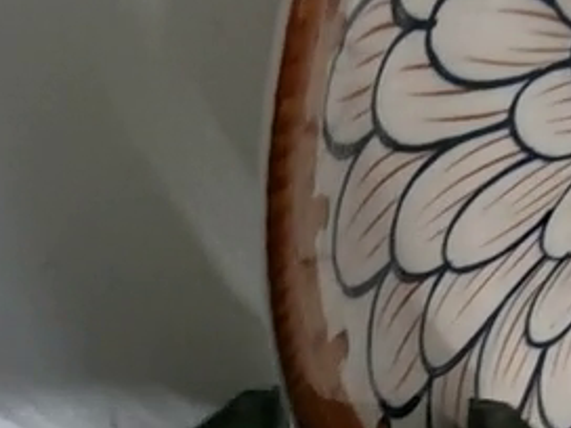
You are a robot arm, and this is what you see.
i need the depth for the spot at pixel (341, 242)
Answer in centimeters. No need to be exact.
13 centimeters or so.
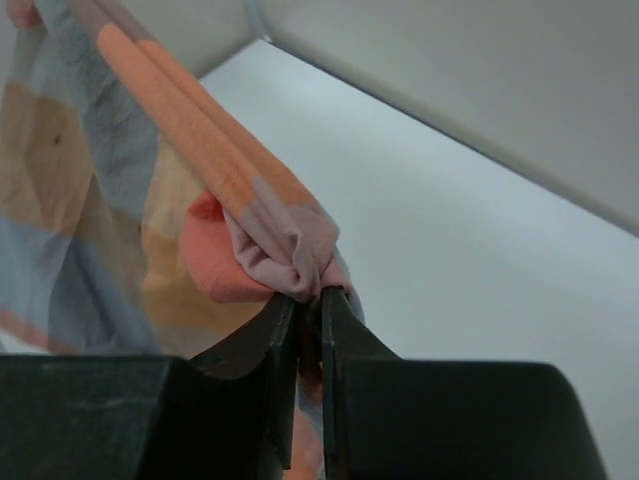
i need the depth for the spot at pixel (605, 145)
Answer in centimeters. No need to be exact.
46 centimeters or so.
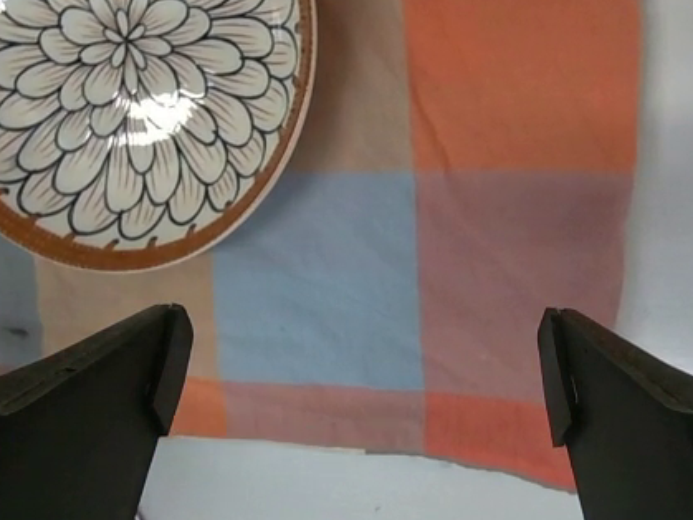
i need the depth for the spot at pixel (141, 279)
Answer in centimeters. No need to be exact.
33 centimeters or so.
